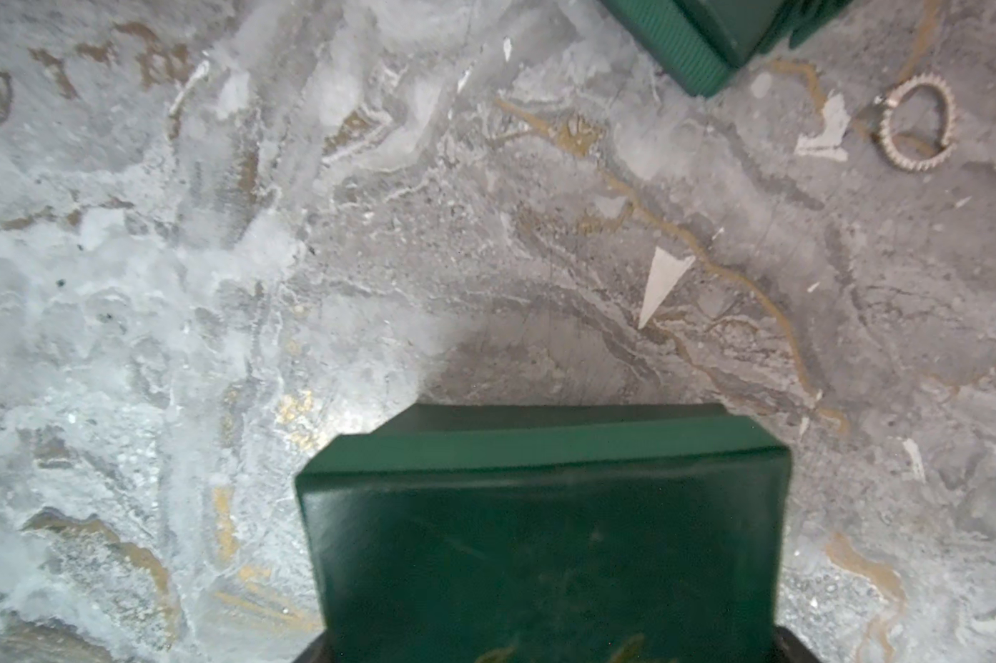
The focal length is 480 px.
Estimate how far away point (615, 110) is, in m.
0.113
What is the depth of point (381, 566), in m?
0.081
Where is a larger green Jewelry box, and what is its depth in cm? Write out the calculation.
Pixel: (546, 551)
Edges: (322, 610), (773, 610)
Span in the image = 773 - 322 = 451 px
Real span ≈ 7.9 cm
Depth = focal length * real span / span in the image = 480 * 7.9 / 451 = 8.4 cm
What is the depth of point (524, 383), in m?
0.129
